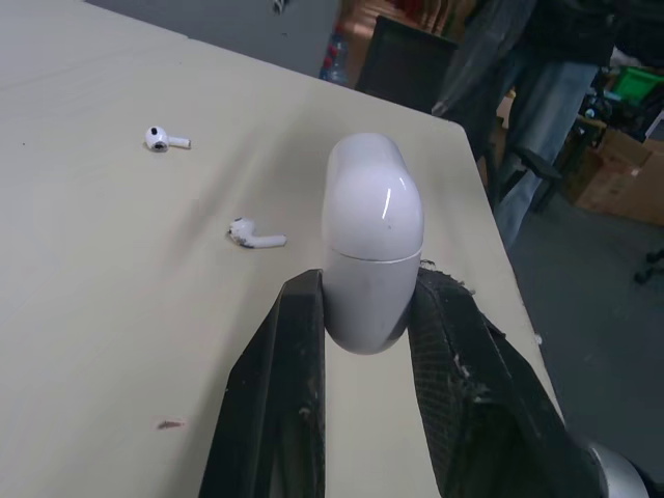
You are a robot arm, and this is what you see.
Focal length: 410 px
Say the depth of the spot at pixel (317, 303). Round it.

around 8 centimetres

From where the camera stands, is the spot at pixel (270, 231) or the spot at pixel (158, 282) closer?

the spot at pixel (158, 282)

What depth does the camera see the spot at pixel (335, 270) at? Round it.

around 8 centimetres

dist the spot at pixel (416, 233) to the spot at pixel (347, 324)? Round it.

around 2 centimetres

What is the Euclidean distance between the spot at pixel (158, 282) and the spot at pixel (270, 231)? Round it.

around 8 centimetres

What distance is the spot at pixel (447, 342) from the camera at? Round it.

around 7 centimetres

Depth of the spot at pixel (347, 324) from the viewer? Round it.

around 8 centimetres

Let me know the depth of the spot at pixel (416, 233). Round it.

around 8 centimetres

